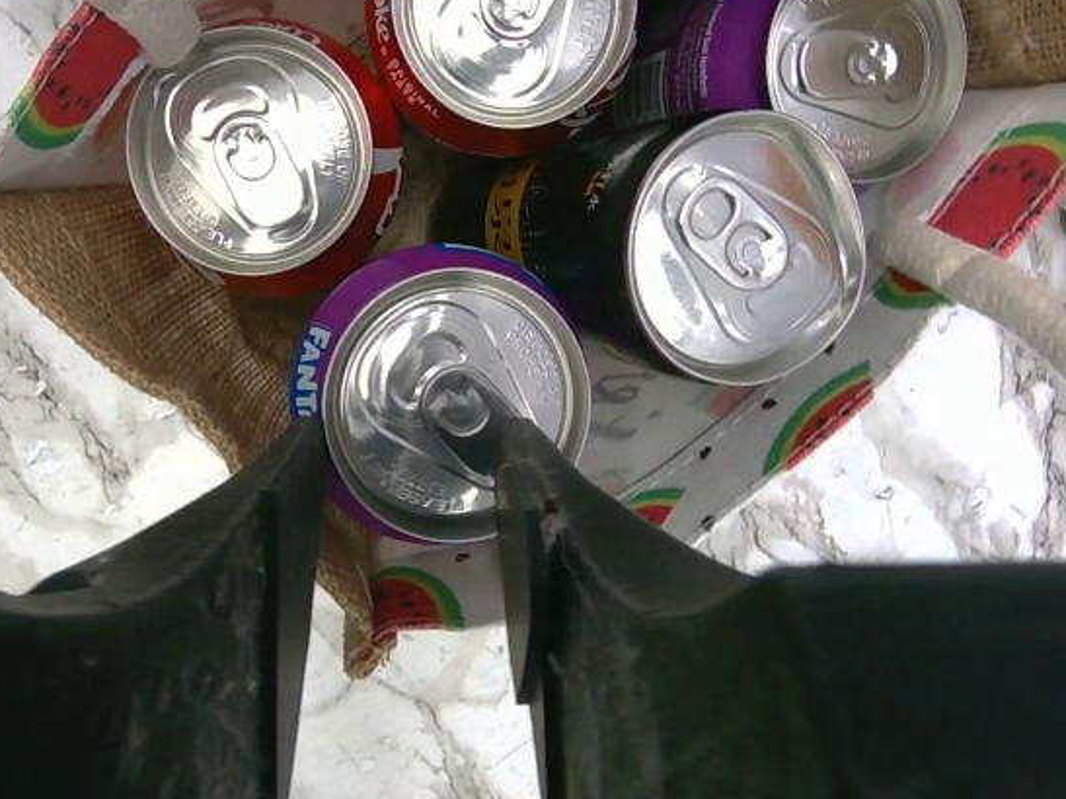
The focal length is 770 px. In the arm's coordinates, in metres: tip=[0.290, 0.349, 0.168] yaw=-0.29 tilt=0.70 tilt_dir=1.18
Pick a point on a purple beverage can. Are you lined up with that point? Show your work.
Purple beverage can: pixel (838, 34)
Where the gripper would land if it went straight down: (410, 428)
Offset right in the picture ≈ 0.098 m
Offset up in the picture ≈ 0.080 m
Picture right, in the arm's axes = (cos(yaw), sin(yaw)) = (cos(-0.29), sin(-0.29)) = (0.958, -0.286)
Picture up, in the arm's axes = (-sin(yaw), cos(yaw)) = (0.286, 0.958)
Move = offset right × picture right + offset up × picture up = 0.098 × (0.958, -0.286) + 0.080 × (0.286, 0.958) = (0.117, 0.049) m
Goal = tip + move = (0.290, 0.349) + (0.117, 0.049) = (0.407, 0.398) m
Length of the move = √(0.117² + 0.049²) = 0.127 m
Lined up (within 0.02 m)? 0.127 ≥ 0.02, so no
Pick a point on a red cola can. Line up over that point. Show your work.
Red cola can: pixel (262, 141)
Where the gripper would land if it went straight down: (410, 428)
Offset right in the picture ≈ -0.030 m
Offset up in the picture ≈ 0.057 m
Picture right, in the arm's axes = (cos(yaw), sin(yaw)) = (cos(-0.29), sin(-0.29)) = (0.958, -0.286)
Picture up, in the arm's axes = (-sin(yaw), cos(yaw)) = (0.286, 0.958)
Move = offset right × picture right + offset up × picture up = -0.030 × (0.958, -0.286) + 0.057 × (0.286, 0.958) = (-0.012, 0.063) m
Goal = tip + move = (0.290, 0.349) + (-0.012, 0.063) = (0.278, 0.412) m
Length of the move = √((-0.012)² + 0.063²) = 0.064 m
Already lined up (within 0.02 m)? 0.064 ≥ 0.02, so no
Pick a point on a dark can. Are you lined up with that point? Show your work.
Dark can: pixel (700, 244)
Where the gripper would land if it went straight down: (410, 428)
Offset right in the picture ≈ 0.056 m
Offset up in the picture ≈ 0.036 m
Picture right, in the arm's axes = (cos(yaw), sin(yaw)) = (cos(-0.29), sin(-0.29)) = (0.958, -0.286)
Picture up, in the arm's axes = (-sin(yaw), cos(yaw)) = (0.286, 0.958)
Move = offset right × picture right + offset up × picture up = 0.056 × (0.958, -0.286) + 0.036 × (0.286, 0.958) = (0.064, 0.018) m
Goal = tip + move = (0.290, 0.349) + (0.064, 0.018) = (0.354, 0.367) m
Length of the move = √(0.064² + 0.018²) = 0.066 m
Lined up (within 0.02 m)? 0.066 ≥ 0.02, so no
